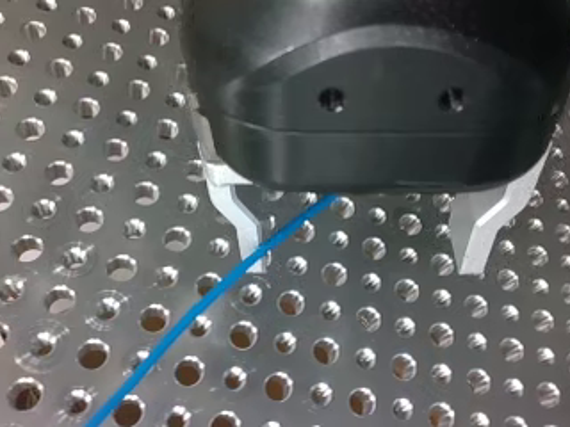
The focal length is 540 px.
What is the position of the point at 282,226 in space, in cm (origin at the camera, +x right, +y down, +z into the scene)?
(-0.1, 0.5, 19.3)

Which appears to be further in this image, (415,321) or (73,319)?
(415,321)

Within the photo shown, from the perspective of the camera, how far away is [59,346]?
0.164 meters

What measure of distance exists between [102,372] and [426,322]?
109mm

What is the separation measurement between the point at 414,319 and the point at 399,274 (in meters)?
0.017

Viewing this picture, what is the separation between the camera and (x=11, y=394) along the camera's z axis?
0.511ft

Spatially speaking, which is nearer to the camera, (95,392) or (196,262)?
(95,392)

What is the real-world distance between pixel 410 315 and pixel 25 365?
12.4 cm

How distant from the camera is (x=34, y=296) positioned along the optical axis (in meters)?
0.169

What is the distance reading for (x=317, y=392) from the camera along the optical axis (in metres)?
0.175

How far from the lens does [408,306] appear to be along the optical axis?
194 millimetres

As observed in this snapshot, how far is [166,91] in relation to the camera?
0.701 feet

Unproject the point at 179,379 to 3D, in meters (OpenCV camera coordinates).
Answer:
(-0.033, 0.051, 0.169)

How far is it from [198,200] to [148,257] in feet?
0.090

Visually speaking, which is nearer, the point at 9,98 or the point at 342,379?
the point at 342,379

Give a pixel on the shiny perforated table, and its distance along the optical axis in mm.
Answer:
(517, 354), 195 mm

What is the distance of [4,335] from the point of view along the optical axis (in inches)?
6.40

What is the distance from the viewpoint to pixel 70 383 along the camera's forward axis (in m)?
0.160
